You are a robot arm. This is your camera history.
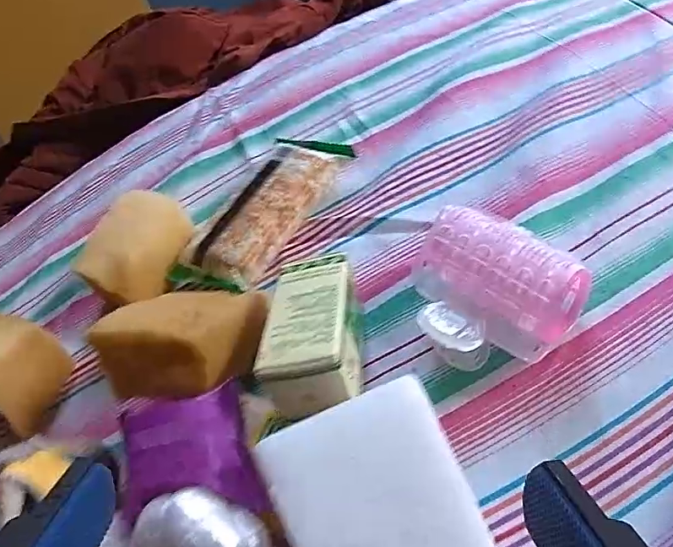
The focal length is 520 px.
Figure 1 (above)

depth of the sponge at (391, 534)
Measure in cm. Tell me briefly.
Roughly 14.1 centimetres.
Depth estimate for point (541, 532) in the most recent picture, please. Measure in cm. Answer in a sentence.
The camera is 9.7 centimetres from point (541, 532) in the most recent picture.
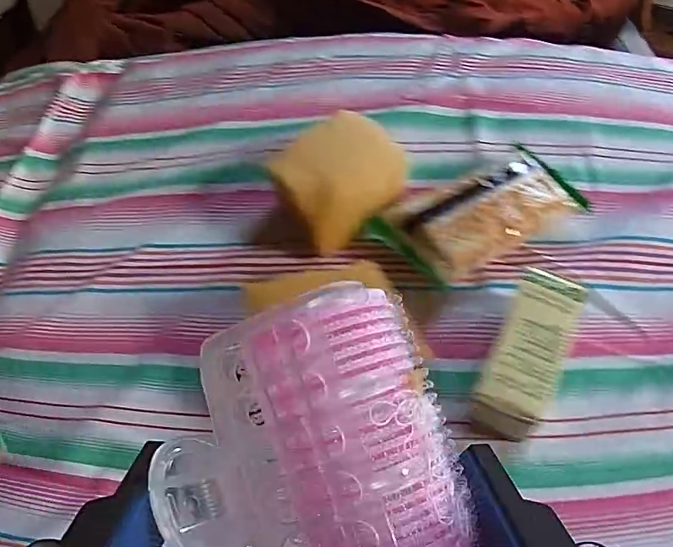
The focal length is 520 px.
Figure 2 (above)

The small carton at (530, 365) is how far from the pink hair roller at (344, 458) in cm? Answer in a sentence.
That's roughly 14.0 centimetres.
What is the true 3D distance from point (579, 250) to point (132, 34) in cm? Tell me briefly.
About 50.3 centimetres.
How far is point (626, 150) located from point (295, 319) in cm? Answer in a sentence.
My estimate is 30.8 centimetres.
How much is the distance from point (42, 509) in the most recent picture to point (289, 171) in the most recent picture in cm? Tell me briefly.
About 22.1 centimetres.
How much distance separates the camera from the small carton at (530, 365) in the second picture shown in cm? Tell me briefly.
Somewhere near 20.5 centimetres.
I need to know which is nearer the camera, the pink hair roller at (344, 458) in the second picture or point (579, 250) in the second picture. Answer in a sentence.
It's the pink hair roller at (344, 458) in the second picture.
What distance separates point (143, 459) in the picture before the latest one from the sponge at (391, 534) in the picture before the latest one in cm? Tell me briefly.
Estimated: 9.5 centimetres.
